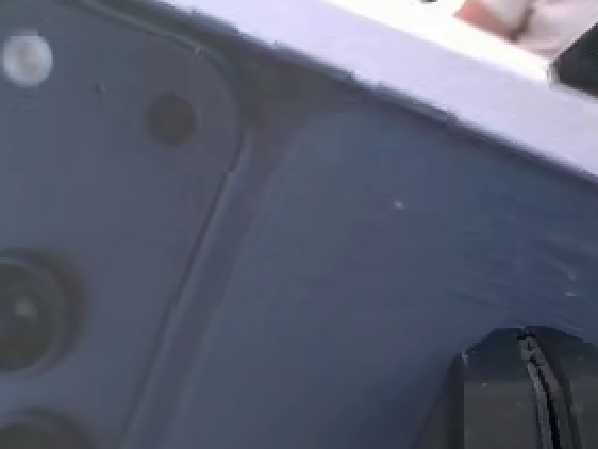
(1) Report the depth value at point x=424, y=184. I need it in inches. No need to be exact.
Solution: 4 inches.
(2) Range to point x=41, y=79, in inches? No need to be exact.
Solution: Close to 5 inches.
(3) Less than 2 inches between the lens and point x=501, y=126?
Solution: No.
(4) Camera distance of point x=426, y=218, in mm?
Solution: Depth: 105 millimetres.
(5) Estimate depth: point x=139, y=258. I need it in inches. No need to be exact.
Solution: Around 4 inches.
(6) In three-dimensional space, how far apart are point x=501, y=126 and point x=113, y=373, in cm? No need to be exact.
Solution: That's roughly 6 centimetres.
